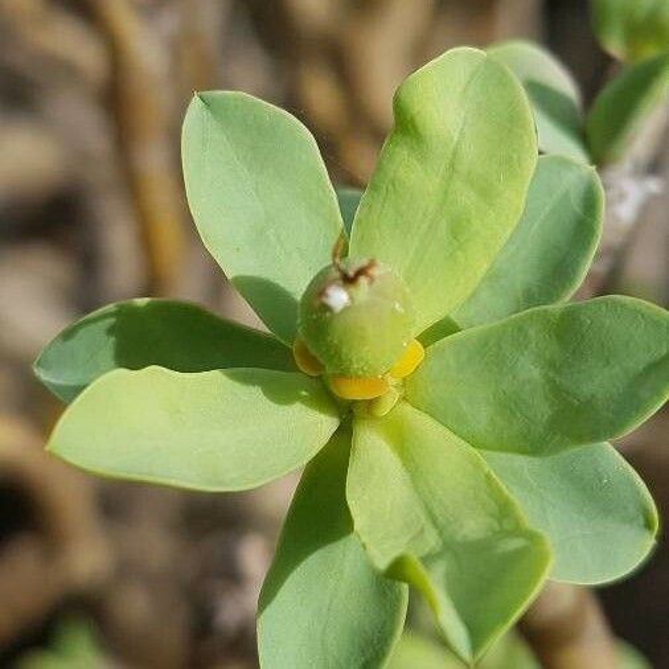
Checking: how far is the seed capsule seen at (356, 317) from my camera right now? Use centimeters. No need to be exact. About 11 centimeters.
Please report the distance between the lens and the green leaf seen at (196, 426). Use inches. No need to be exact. 4 inches, roughly.
